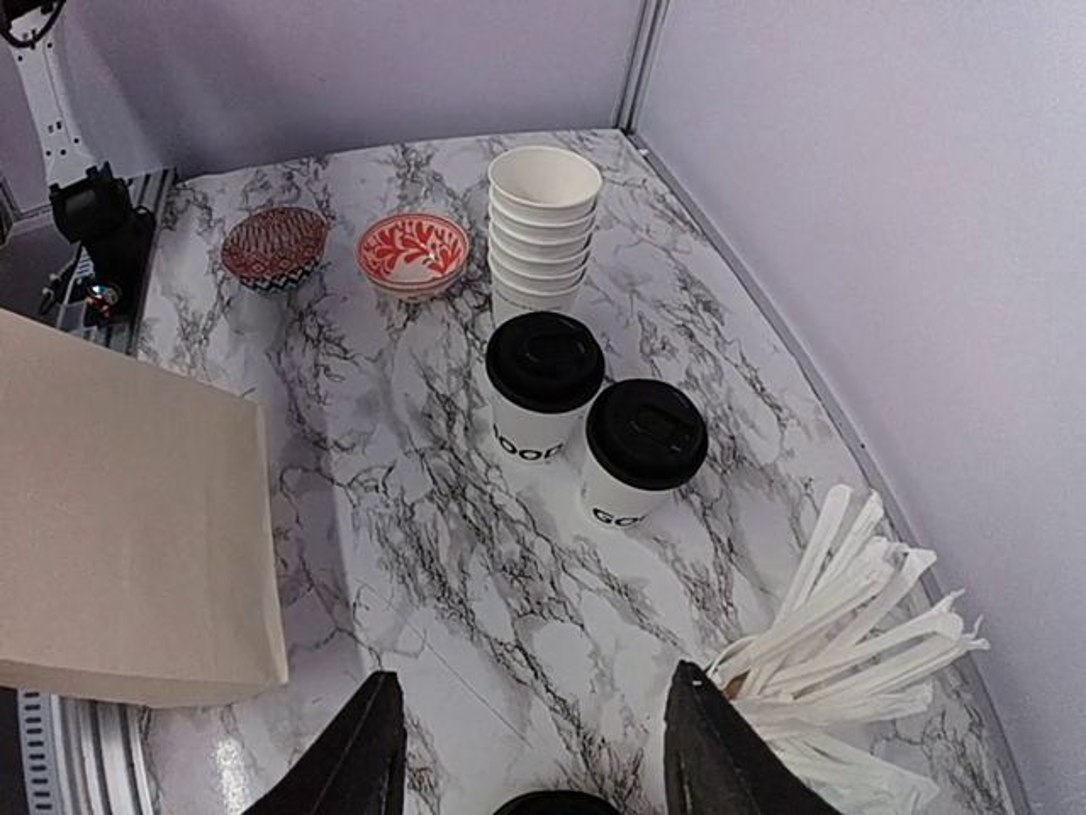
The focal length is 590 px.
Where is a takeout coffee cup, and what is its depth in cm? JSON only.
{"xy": [545, 360], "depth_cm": 42.0}
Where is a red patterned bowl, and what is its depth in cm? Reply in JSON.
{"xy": [274, 250], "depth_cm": 60.6}
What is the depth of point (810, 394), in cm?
59.5
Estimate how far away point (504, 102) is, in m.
0.826
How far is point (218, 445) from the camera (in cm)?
35.4
